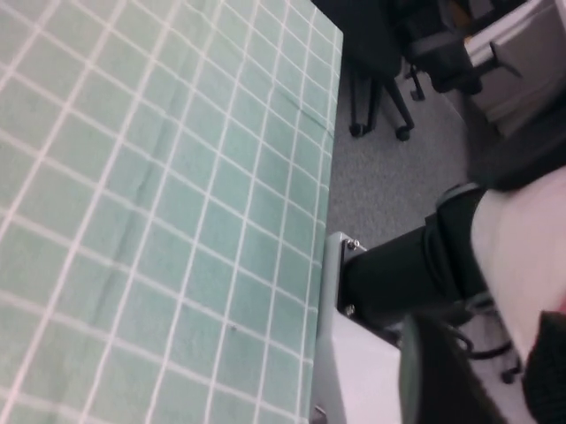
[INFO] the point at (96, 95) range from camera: 12.6 in
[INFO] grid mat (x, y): (133, 221)
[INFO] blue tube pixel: not in this picture
